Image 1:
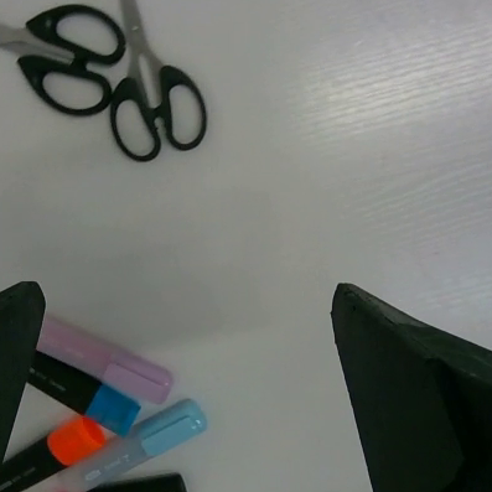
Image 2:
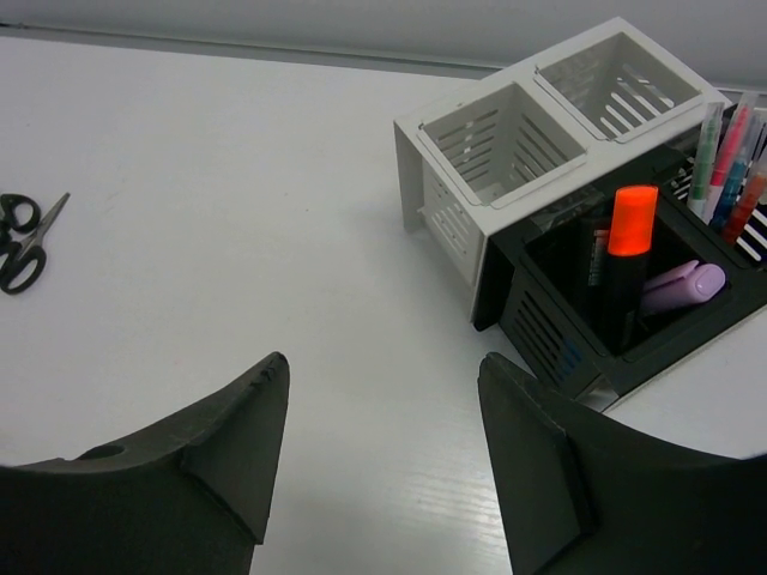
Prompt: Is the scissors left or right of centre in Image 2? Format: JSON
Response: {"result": "left"}

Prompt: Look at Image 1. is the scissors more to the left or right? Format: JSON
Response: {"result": "left"}

